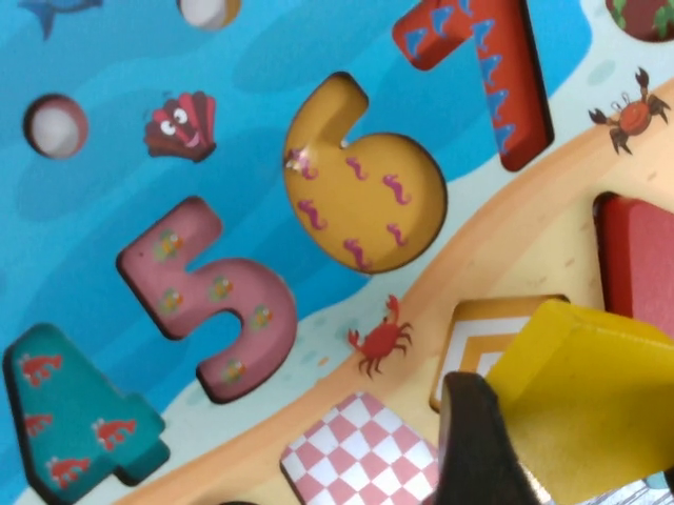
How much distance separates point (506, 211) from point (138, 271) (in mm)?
75

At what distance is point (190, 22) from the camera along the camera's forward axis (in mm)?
124

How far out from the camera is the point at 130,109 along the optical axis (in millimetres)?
125

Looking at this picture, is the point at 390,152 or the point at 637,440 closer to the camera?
the point at 637,440

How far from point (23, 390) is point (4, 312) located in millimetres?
16

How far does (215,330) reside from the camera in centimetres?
13.1

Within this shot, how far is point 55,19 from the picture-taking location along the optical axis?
0.401 ft

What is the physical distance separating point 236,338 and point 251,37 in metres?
0.060

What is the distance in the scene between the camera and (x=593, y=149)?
131mm

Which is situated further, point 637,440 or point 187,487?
point 187,487

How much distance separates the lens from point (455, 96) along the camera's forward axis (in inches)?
5.06

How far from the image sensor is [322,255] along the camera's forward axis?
13.0 centimetres

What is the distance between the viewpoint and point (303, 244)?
130 mm

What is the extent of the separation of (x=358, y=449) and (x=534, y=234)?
0.059 meters

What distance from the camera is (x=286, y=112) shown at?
0.417ft

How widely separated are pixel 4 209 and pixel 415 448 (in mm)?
97

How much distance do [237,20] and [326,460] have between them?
0.303 feet

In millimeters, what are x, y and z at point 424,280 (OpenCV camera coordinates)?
(17, 5, 131)

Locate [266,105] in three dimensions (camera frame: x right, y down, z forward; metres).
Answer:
(-0.014, -0.030, 0.127)

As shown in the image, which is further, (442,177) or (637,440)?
(442,177)

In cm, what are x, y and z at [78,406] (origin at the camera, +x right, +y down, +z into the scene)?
(-5.3, 3.0, 13.2)
